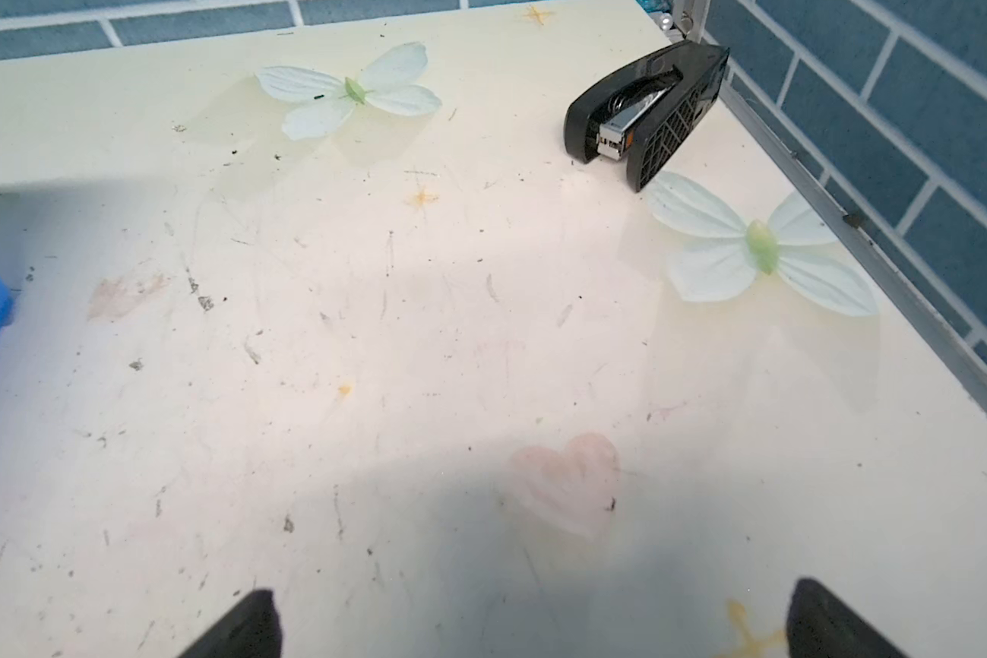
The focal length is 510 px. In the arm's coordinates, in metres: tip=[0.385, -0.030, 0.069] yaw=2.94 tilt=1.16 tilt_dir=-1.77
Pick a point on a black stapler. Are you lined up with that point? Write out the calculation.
Black stapler: at (631, 119)
Where the gripper would land, going straight down: (514, 650)
Offset right in the picture ≈ 0.061 m
Offset up in the picture ≈ 0.214 m
Picture right, in the arm's axes = (cos(yaw), sin(yaw)) = (cos(2.94), sin(2.94)) = (-0.980, 0.200)
Picture up, in the arm's axes = (-sin(yaw), cos(yaw)) = (-0.200, -0.980)
Move = offset right × picture right + offset up × picture up = 0.061 × (-0.980, 0.200) + 0.214 × (-0.200, -0.980) = (-0.103, -0.198) m
Goal = tip + move = (0.385, -0.030) + (-0.103, -0.198) = (0.282, -0.228) m
Length of the move = √((-0.103)² + (-0.198)²) = 0.223 m
Lined up (within 0.02 m)? 0.223 ≥ 0.02, so no
